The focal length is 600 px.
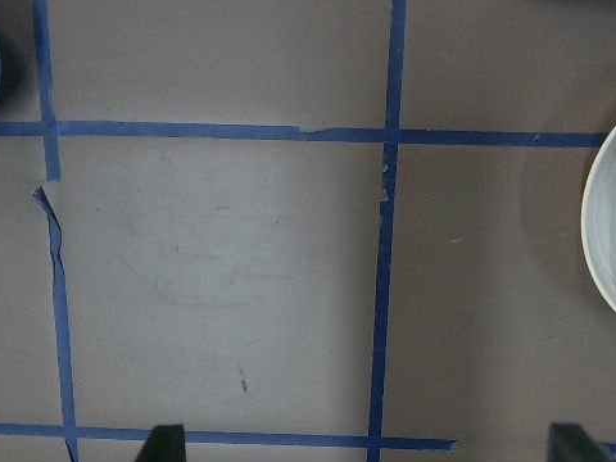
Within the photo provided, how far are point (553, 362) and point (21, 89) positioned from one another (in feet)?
1.417

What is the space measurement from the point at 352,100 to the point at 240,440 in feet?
0.900

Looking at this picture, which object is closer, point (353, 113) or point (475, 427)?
point (353, 113)

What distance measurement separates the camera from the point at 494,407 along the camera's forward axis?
456 mm

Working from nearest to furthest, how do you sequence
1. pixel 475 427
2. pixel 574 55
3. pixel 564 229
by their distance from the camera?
pixel 574 55, pixel 564 229, pixel 475 427

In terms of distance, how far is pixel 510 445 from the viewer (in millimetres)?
463

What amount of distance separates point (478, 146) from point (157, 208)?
23.1cm

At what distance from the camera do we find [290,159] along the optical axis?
0.418 meters

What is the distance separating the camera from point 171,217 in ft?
1.411

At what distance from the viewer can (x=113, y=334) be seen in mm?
452

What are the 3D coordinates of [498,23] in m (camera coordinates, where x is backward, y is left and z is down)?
(-0.393, -0.127, -0.138)

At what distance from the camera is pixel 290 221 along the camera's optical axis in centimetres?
42.8

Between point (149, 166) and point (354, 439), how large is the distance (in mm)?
260

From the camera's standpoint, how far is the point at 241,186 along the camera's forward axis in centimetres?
42.4

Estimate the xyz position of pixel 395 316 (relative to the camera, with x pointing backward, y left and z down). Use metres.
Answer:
(-0.442, -0.065, 0.063)

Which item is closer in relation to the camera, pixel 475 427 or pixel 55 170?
pixel 55 170

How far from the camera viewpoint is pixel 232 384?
458 mm

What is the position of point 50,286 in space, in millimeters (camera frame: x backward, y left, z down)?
(-445, 191, 41)

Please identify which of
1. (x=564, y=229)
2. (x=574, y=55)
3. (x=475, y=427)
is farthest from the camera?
(x=475, y=427)

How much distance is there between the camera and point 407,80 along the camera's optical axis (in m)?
0.404

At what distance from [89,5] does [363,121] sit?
0.657 feet

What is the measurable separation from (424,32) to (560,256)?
18.6 centimetres

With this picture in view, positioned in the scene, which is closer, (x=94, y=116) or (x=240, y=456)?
(x=94, y=116)
